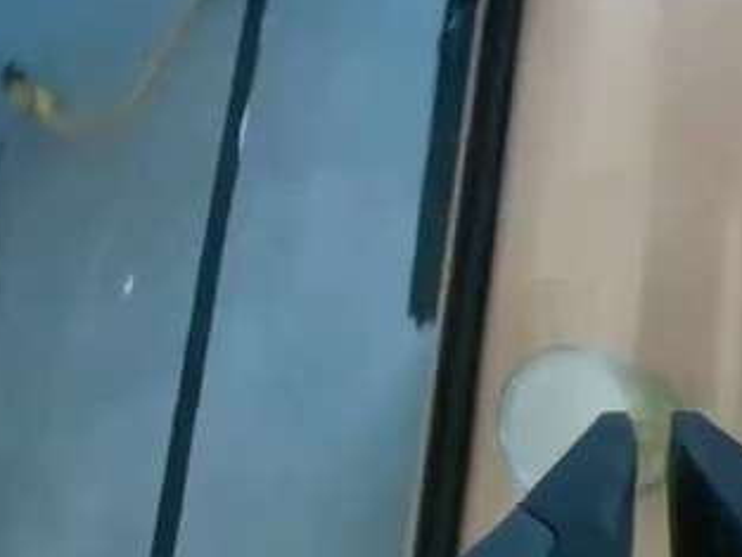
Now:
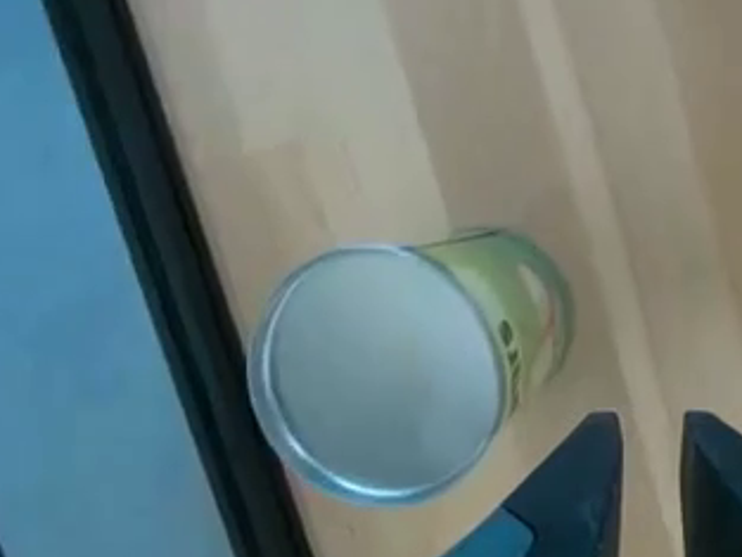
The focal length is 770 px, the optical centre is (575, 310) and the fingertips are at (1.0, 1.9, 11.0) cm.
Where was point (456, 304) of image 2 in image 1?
[619, 403]
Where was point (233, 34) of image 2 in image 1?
[553, 207]
